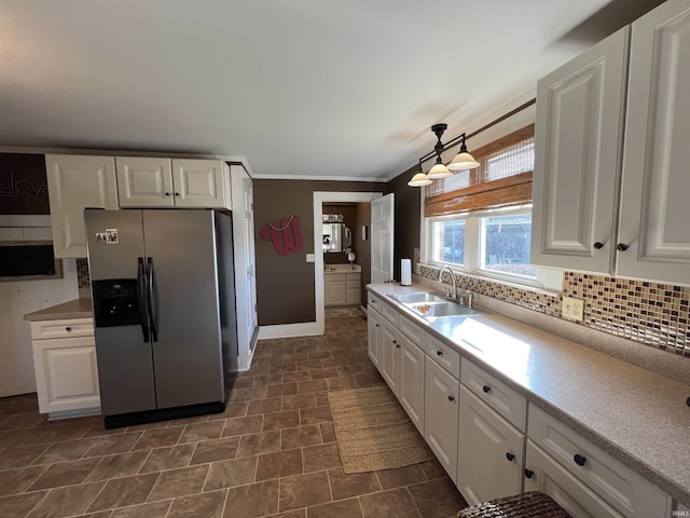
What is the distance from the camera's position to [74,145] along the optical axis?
2.57 meters

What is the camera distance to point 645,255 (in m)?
0.90

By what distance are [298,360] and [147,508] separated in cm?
190

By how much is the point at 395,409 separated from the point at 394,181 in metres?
2.89

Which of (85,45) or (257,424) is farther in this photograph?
(257,424)

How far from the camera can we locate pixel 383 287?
3.03m

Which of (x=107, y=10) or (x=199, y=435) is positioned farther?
(x=199, y=435)

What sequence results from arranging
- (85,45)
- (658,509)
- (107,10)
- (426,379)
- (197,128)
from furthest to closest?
(197,128), (426,379), (85,45), (107,10), (658,509)

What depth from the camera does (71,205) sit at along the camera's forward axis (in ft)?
8.14

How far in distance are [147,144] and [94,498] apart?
262 centimetres

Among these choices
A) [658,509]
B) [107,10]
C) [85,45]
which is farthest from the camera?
[85,45]

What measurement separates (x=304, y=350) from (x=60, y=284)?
2606mm

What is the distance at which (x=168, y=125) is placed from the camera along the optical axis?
85.4 inches

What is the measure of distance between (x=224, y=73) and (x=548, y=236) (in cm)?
176

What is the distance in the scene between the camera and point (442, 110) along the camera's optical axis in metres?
1.96

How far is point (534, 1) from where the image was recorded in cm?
103

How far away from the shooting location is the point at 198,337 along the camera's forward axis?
2.35m

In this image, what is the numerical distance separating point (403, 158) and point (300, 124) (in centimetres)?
141

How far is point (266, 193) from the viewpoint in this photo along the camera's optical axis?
3.96 metres

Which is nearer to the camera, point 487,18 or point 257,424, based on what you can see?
point 487,18

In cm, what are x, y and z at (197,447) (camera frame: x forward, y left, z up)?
(204, 105, -135)

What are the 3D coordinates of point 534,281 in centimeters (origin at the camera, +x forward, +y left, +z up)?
(178, -119, -14)

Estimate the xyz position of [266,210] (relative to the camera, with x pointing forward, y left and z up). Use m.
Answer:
(3.98, 1.09, 0.67)
